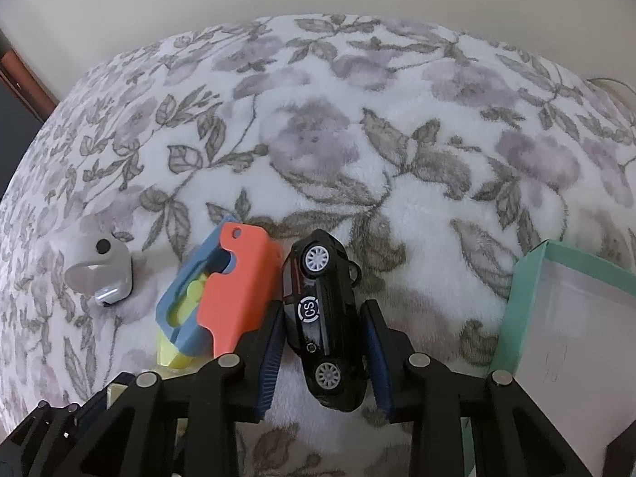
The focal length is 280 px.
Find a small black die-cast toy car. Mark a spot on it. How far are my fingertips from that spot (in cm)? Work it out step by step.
Where the fingertips would meet: pixel (323, 311), depth ≈ 12.9 cm
Small black die-cast toy car: pixel (319, 274), depth ≈ 10.5 cm
Forward = object depth - fingertip depth = 10.5 - 12.9 = -2.4 cm
Right of the fingertips ≈ -0.2 cm
Down from the fingertips ≈ -2.2 cm
Total distance = sqrt(forward^2 + right^2 + down^2) = sqrt((-2.4)^2 + (-0.2)^2 + (-2.2)^2) = 3.3 cm
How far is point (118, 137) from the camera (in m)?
0.228
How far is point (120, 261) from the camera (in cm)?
13.8
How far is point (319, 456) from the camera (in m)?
0.101
